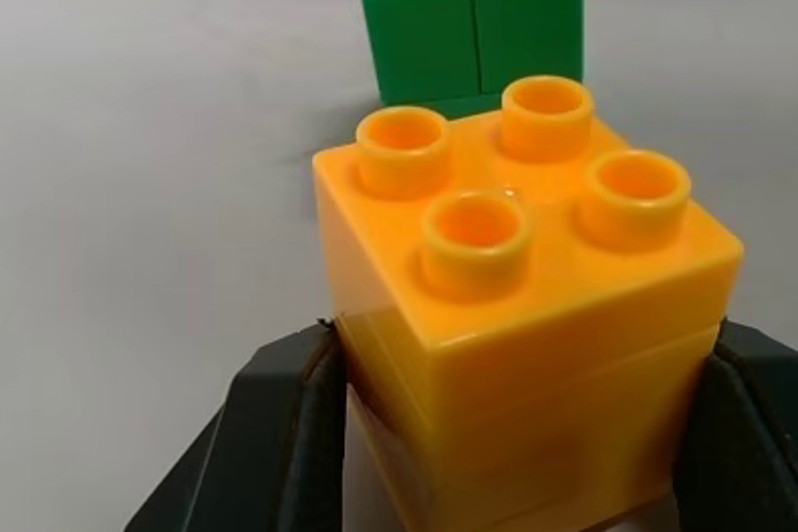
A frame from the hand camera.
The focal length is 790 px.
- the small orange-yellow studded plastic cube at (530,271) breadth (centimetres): 4
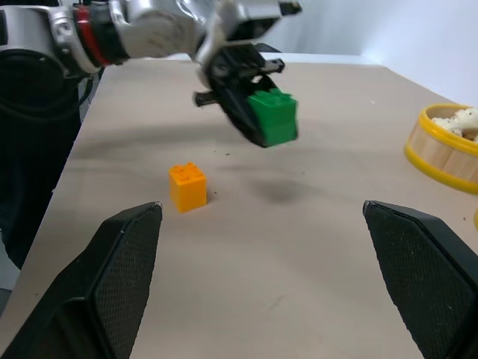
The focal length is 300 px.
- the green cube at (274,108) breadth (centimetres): 4
